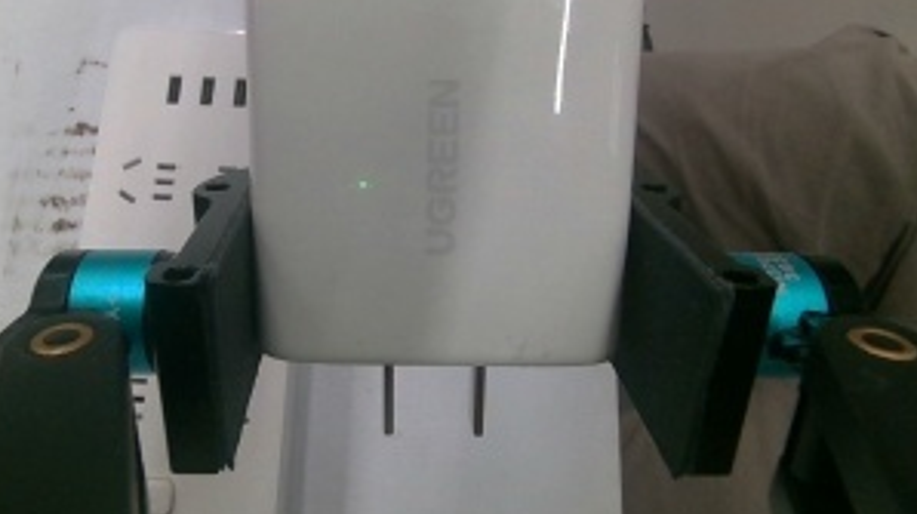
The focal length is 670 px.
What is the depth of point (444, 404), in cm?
27.1
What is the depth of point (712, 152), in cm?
44.3
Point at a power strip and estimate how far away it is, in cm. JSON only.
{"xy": [170, 130], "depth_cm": 27.3}
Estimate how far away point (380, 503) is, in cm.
26.1
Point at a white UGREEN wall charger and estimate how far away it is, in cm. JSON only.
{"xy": [444, 63], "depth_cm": 8.4}
